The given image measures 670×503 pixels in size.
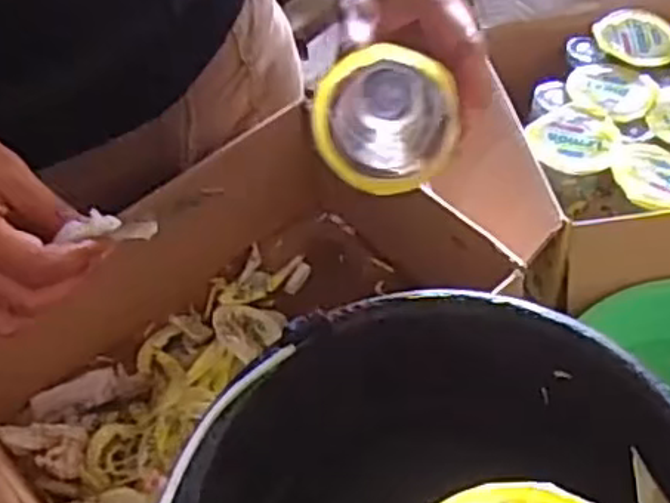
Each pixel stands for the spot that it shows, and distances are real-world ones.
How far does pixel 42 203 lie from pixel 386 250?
0.34 meters

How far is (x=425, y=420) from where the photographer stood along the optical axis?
50.5cm

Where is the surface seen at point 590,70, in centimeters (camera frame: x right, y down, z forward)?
(22.5, -15.8, 73.6)

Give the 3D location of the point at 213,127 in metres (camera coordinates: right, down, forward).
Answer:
(-0.095, -0.099, 0.710)

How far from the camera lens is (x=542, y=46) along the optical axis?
2.547ft

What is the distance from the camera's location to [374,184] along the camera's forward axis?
0.47 meters

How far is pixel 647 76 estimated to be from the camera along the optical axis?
720 mm

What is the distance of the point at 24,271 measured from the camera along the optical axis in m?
0.47

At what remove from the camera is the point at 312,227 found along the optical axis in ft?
2.56

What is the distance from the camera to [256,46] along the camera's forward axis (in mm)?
719

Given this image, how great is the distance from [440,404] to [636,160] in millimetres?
285

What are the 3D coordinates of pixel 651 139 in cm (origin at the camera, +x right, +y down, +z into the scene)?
(26.0, -9.2, 68.3)

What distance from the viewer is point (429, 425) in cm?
50.6

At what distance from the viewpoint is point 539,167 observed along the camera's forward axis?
661 millimetres
